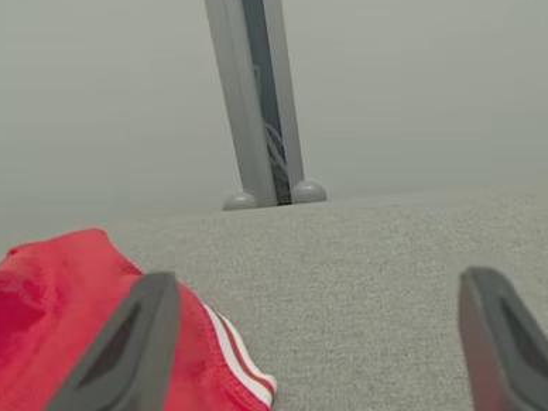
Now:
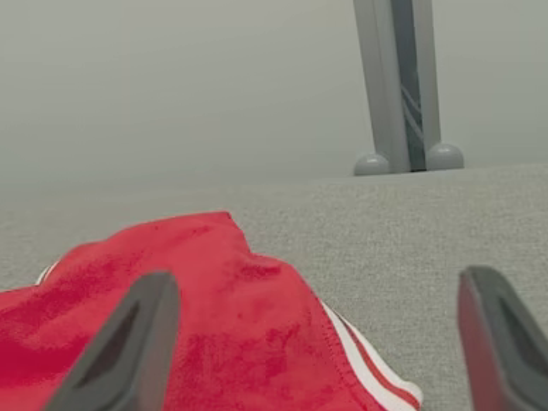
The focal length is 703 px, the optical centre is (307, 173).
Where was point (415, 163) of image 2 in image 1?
[282, 198]
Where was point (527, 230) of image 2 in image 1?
[353, 255]
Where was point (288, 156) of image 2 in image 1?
[157, 196]
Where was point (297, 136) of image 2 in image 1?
[165, 177]
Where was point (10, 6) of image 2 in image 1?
out of view
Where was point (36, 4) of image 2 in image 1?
out of view
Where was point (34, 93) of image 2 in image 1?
out of view
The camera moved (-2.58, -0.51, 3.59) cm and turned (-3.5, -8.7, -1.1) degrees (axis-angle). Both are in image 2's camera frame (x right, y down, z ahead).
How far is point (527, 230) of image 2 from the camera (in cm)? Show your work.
Same point in image 1: (353, 255)
Lens distortion: small
Corrected for the turn = (353, 255) rotated by (3.5, 8.7, 1.1) degrees = (460, 215)
Shift in x = 460 - 527 = -67 px
Pixels from centre = 460 - 307 = 153 px
Depth = (focal length * move right - pixels from centre * move ahead) / shift = (703 * (-2.58) - 153 * 3.59) / (-67) = (-1813.74 - 549.27) / (-67) = -2363.01 / (-67) = 35.3 cm
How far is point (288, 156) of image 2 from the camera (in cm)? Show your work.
Same point in image 1: (157, 196)
Lens distortion: small
Corrected for the turn = (157, 196) rotated by (3.5, 8.7, 1.1) degrees = (266, 151)
Shift in x = 266 - 288 = -22 px
Pixels from centre = 266 - 307 = -41 px
Depth = (focal length * move right - pixels from centre * move ahead) / shift = (703 * (-2.58) - (-41) * 3.59) / (-22) = (-1813.74 - (-147.19)) / (-22) = -1666.55 / (-22) = 75.8 cm
